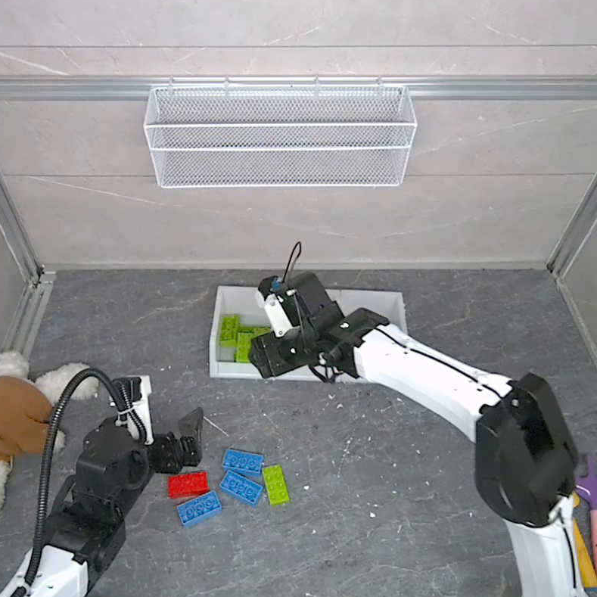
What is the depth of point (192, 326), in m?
1.14
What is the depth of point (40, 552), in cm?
55.9
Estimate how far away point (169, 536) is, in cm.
86.3
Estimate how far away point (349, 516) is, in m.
0.88
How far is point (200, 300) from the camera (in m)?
1.18
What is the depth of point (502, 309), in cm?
116.8
